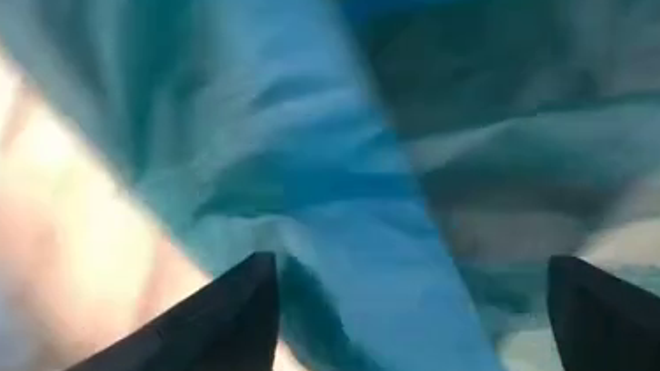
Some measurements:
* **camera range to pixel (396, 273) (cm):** 11.0
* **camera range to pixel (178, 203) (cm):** 12.4
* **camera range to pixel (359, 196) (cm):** 11.9
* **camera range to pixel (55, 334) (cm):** 37.5
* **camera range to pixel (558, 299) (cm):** 9.8
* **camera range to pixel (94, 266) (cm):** 37.7
